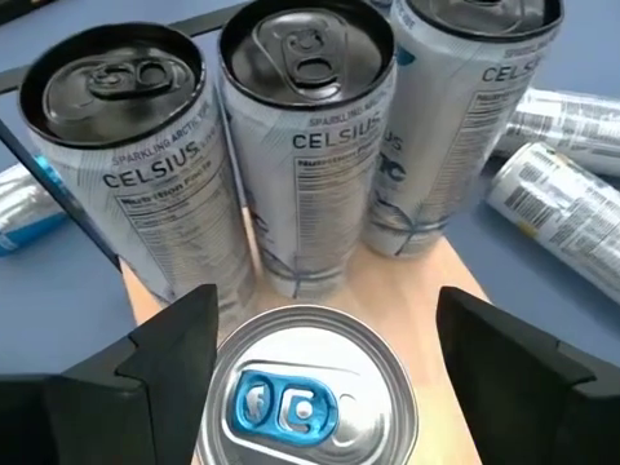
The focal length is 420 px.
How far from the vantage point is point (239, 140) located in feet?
0.417

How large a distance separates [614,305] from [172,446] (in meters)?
0.308

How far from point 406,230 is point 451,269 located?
0.044m

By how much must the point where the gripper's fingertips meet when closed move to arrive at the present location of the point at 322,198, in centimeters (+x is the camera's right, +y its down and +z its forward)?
(-0.2, -3.0, 2.9)

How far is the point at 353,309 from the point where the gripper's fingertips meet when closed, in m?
0.116

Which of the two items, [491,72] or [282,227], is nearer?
[491,72]

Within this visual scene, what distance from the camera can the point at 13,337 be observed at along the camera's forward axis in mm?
259

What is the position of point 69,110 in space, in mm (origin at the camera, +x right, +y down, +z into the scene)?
(-62, -32, 105)

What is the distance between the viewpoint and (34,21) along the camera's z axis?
1.260 ft

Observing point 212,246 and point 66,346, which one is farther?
point 66,346

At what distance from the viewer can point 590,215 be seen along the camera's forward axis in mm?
266

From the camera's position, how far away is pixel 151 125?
0.342ft

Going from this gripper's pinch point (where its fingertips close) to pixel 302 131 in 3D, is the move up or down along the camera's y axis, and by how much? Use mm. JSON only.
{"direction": "up", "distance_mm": 46}

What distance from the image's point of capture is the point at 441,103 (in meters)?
0.145

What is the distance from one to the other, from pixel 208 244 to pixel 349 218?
53 millimetres

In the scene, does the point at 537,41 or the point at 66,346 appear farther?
the point at 66,346

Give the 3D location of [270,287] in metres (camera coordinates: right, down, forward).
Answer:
(-0.021, 0.029, 0.222)

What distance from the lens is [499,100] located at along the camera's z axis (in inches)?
5.61

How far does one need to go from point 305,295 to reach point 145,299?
0.090 meters

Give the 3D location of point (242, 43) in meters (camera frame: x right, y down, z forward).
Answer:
(-0.020, -0.054, 0.119)

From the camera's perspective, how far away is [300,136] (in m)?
0.114

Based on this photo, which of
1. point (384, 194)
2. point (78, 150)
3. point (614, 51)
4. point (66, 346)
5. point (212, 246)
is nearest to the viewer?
point (78, 150)

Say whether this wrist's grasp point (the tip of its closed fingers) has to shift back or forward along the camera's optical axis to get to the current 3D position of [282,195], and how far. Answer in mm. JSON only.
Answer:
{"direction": "forward", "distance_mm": 30}

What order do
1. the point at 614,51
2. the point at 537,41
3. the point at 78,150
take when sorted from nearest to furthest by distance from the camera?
the point at 78,150 < the point at 537,41 < the point at 614,51

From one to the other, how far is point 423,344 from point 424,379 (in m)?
0.017

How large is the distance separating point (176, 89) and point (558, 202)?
257 millimetres

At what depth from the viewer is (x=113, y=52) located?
0.115 m
